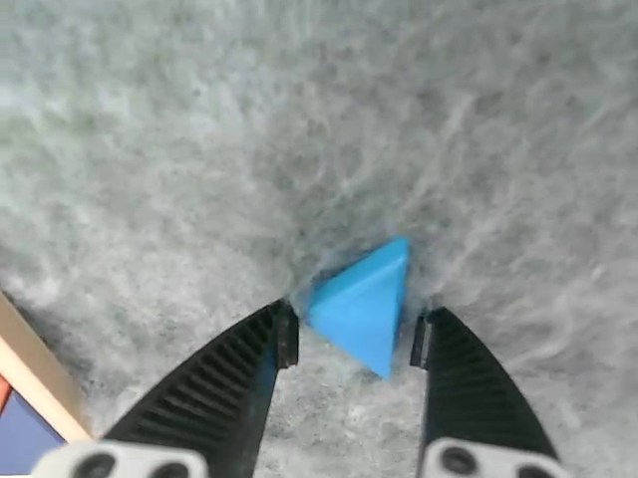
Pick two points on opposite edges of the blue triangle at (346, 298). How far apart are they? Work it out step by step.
Physical size ≈ 2.2 cm
Endpoints: (312, 292), (402, 309)
Apparent size = sqrt((402 - 312)^2 + (309 - 292)^2) = 92 px
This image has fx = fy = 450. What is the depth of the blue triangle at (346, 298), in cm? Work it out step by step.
Distance = focal length * physical size / apparent size = 450 * 2.2 / 92 = 10.8 cm
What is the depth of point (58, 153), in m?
0.092
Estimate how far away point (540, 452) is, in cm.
7.7
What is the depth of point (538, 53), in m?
0.077
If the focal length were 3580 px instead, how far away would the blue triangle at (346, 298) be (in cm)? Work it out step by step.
Distance = focal length * physical size / apparent size = 3580 * 2.2 / 92 = 85.6 cm
